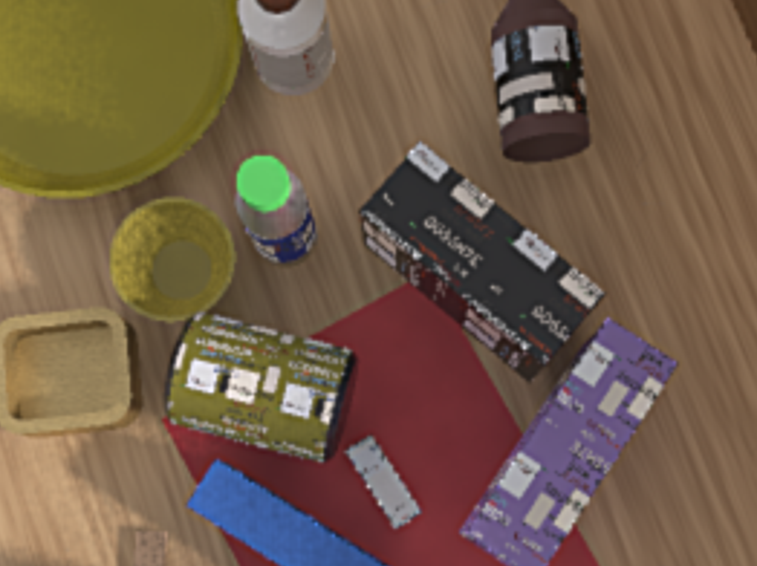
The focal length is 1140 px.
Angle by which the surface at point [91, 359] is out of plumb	90 degrees
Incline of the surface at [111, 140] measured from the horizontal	0 degrees
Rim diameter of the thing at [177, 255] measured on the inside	7.7 cm
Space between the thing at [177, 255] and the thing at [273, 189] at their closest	1.2 cm
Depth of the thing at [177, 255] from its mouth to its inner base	3.3 cm
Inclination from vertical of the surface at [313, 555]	90 degrees
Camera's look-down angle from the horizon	78 degrees
